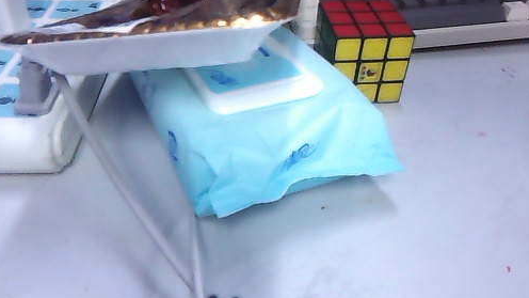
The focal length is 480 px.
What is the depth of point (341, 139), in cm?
25.8
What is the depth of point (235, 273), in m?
0.237
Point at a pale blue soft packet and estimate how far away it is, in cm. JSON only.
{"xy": [243, 159], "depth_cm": 23.8}
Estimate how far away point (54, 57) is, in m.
0.219
